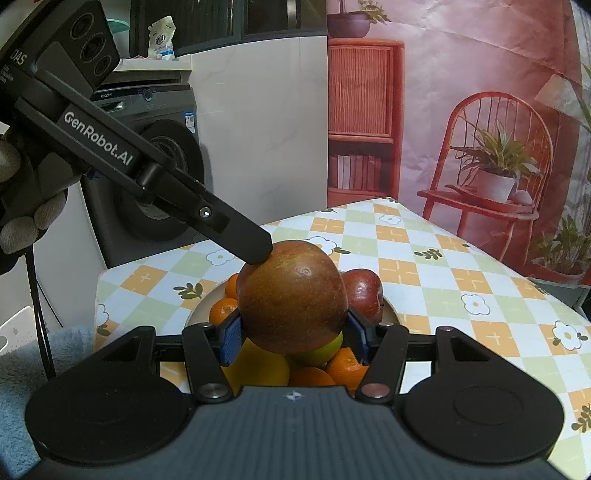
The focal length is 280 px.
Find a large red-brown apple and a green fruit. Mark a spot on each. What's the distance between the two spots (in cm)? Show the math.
Large red-brown apple: at (292, 297), depth ≈ 11.1 cm
Green fruit: at (318, 357), depth ≈ 18.5 cm
Gap across the image ≈ 6.3 cm
Depth gap = 18.5 - 11.1 = 7.4 cm
Total distance = √(gap across the image² + depth gap²) = √(6.3² + 7.4²) = 9.7 cm
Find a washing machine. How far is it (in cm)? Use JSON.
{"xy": [132, 230], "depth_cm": 84.5}
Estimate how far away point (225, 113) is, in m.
1.09
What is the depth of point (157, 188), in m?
0.08
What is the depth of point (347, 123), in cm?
69.7
